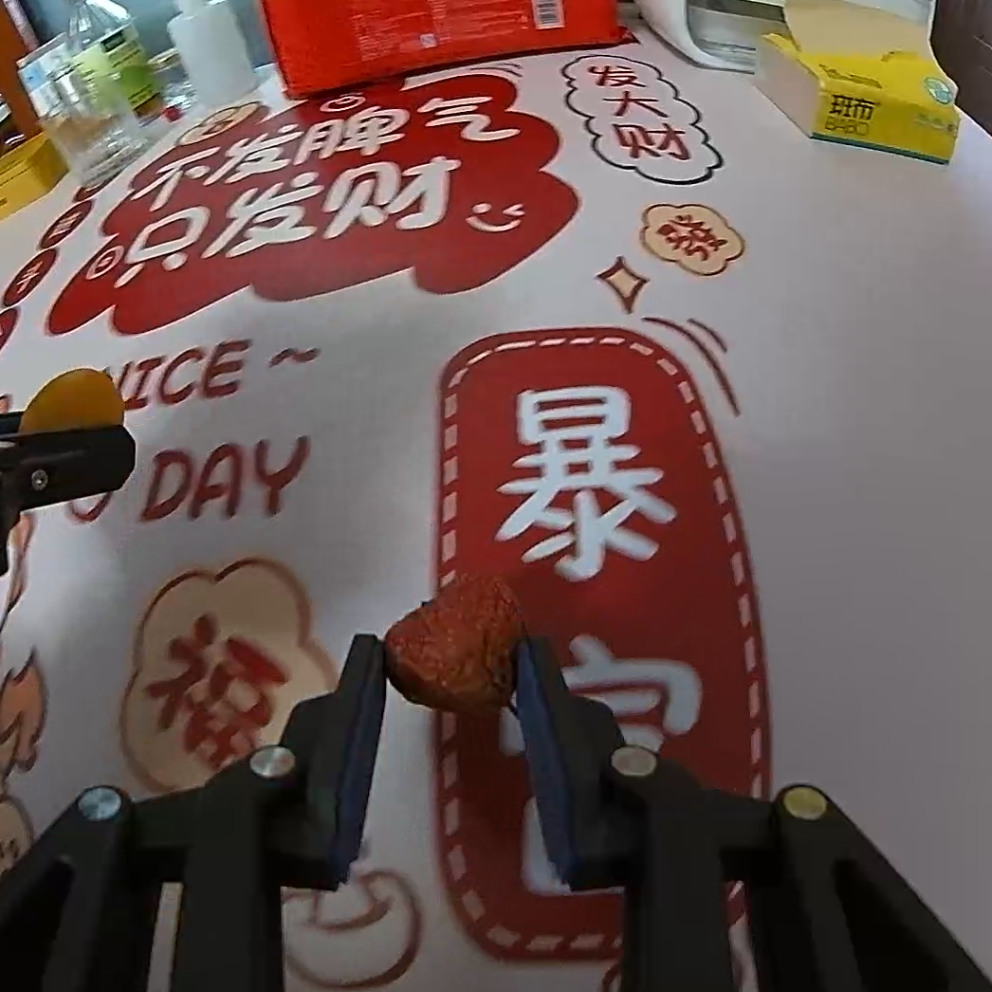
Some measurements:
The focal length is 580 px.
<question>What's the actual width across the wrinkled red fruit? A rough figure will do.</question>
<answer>3 cm</answer>
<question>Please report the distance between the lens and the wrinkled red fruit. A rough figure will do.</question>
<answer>12 cm</answer>
